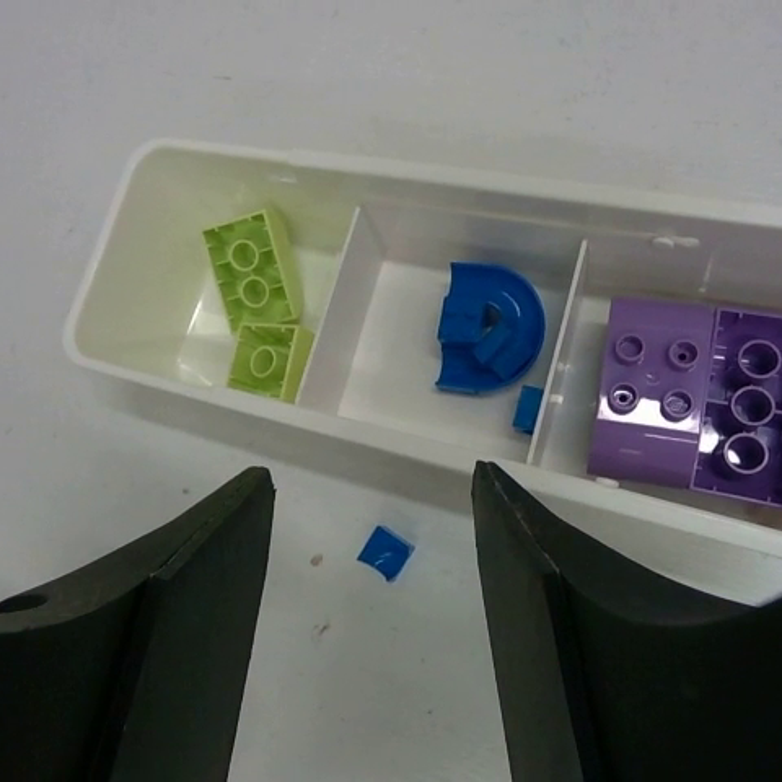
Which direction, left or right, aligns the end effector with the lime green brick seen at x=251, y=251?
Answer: Left.
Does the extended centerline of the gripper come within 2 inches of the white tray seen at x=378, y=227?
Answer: Yes.
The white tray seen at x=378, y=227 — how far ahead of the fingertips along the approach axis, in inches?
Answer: About 5.5 inches.
